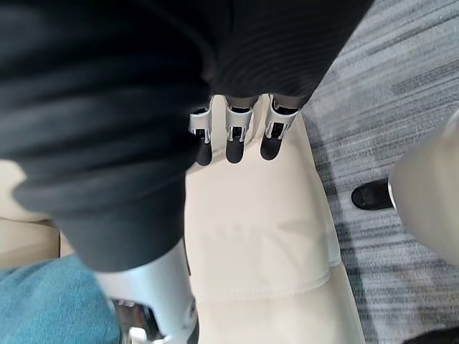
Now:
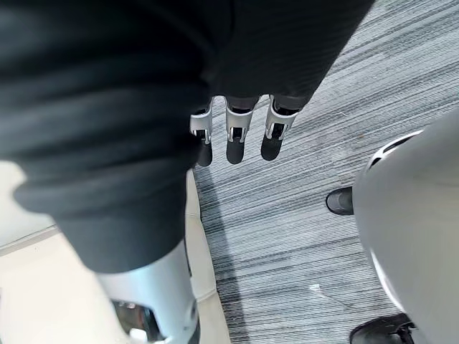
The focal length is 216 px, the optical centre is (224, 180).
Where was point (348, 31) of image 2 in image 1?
on the gripper
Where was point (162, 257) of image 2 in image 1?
on the gripper
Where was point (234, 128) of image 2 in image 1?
on the gripper
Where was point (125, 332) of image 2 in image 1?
on the gripper
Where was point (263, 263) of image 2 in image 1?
[379, 235]
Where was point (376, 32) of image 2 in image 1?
out of view
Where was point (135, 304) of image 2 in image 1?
on the gripper
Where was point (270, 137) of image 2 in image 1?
on the gripper
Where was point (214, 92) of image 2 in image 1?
on the gripper
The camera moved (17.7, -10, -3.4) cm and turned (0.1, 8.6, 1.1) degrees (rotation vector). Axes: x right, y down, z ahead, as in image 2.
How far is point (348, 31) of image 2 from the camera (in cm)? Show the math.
In image 1: it moves with the camera, so can't triangulate
Depth ~ 6.3 cm
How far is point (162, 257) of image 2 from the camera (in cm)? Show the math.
In image 1: it moves with the camera, so can't triangulate
Depth ~ 6.3 cm
